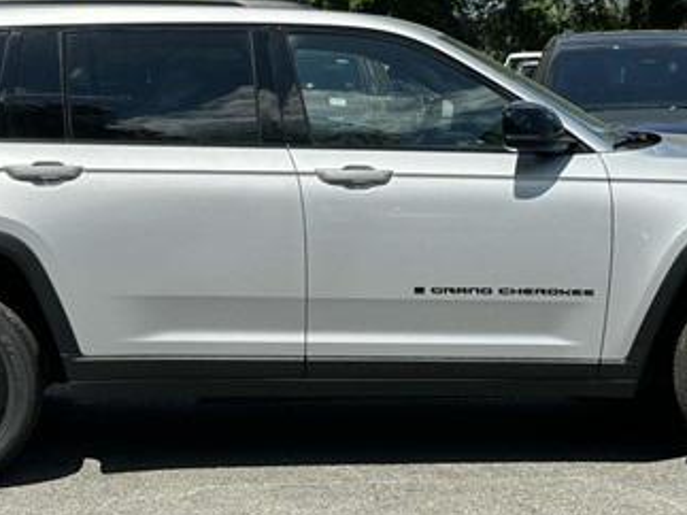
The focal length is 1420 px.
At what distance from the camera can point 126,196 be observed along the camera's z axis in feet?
17.0

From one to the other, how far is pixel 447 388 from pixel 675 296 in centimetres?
94

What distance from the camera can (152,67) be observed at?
5.34 metres

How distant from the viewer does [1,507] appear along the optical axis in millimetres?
5183

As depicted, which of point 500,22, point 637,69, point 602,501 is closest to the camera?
point 602,501

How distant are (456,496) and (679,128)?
13.0 feet

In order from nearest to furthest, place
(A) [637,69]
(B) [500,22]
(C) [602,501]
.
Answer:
1. (C) [602,501]
2. (A) [637,69]
3. (B) [500,22]

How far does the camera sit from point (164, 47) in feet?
17.6

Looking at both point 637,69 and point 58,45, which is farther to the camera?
point 637,69

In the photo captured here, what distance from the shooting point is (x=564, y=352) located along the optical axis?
212 inches

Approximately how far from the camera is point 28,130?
17.3ft

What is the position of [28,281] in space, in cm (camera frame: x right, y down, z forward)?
(-116, 9, 522)

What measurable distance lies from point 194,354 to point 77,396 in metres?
0.47

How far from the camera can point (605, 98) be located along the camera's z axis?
9.69 m

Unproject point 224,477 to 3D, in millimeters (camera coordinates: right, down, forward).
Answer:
(-462, 851, 5550)

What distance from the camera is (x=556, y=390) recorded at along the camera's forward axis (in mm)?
5452

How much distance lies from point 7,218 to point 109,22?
85 cm

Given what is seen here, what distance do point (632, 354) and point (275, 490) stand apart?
1438 mm

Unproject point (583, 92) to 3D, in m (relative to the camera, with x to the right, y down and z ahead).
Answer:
(1.65, -1.14, 9.82)

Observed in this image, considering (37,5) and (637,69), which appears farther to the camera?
(637,69)

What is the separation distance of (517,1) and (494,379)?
4045cm

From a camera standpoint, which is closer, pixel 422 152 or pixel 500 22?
pixel 422 152

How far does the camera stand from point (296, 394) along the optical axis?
542 centimetres
